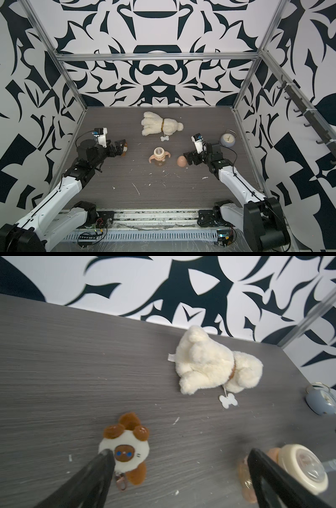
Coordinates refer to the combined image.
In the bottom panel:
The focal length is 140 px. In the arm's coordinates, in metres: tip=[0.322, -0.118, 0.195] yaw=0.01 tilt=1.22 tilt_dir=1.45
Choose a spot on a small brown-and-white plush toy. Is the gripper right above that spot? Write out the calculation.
Small brown-and-white plush toy: pixel (125, 452)
Spot straight below the gripper: (141, 487)
Error right in the image ≈ -0.034 m
Error up in the image ≈ 0.035 m
Image right, in the arm's axes = (cos(yaw), sin(yaw)) = (cos(0.01), sin(0.01)) = (1.000, 0.010)
Image up, in the arm's axes = (-sin(yaw), cos(yaw)) = (-0.010, 1.000)
Move = error right * image right + error up * image up = -0.034 * (1.000, 0.010) + 0.035 * (-0.010, 1.000) = (-0.034, 0.035) m
Target = tip + move = (0.322, -0.118) + (-0.034, 0.035) = (0.288, -0.083) m
Length of the move = sqrt((-0.034)^2 + 0.035^2) = 0.049 m
Lined up (within 0.02 m)? 0.049 >= 0.02, so no
